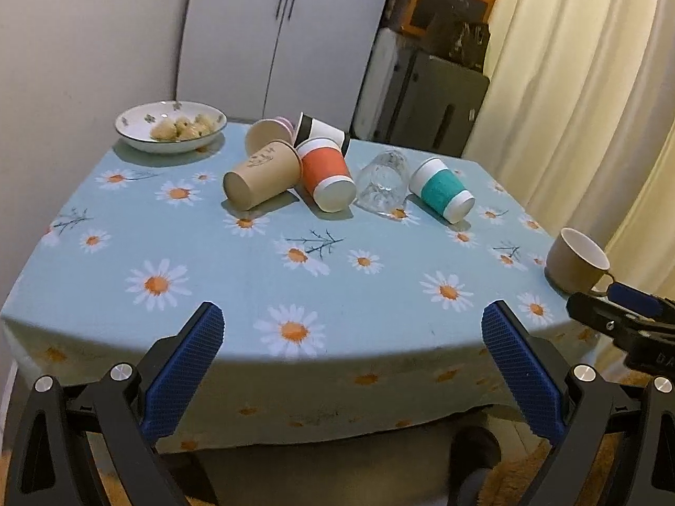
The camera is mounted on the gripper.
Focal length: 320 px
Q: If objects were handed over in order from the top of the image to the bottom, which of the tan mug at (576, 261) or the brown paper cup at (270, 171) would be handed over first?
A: the brown paper cup
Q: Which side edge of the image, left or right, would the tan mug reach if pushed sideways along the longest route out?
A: left
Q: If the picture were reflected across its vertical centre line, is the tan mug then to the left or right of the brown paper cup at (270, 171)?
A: left
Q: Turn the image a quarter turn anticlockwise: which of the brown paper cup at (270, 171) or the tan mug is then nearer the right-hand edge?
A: the tan mug
